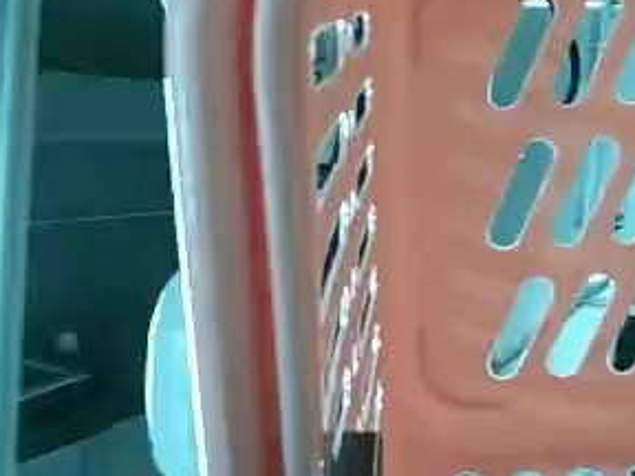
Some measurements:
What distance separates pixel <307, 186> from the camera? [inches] About 4.0 in from the camera.
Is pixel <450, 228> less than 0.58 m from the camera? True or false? true
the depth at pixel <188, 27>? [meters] It's roughly 0.092 m from the lens.
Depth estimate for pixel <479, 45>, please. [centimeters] Pixel <479, 45> sits about 24.5 cm away.
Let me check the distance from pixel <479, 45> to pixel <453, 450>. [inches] My estimate is 4.8 in.
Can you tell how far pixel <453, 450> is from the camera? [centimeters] Roughly 26.0 cm from the viewpoint.
